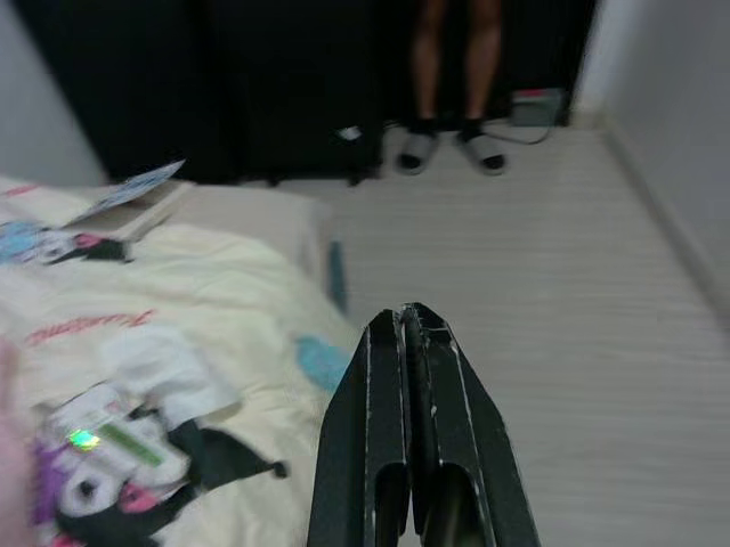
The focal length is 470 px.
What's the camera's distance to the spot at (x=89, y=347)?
roughly 55.7 cm
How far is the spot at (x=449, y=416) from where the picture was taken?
roughly 7.2 cm
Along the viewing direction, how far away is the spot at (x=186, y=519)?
roughly 42.2 cm
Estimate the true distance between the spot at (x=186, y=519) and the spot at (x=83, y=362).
roughly 23.3 cm
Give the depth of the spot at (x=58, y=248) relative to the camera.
roughly 70.9 cm
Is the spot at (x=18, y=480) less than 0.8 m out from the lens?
yes
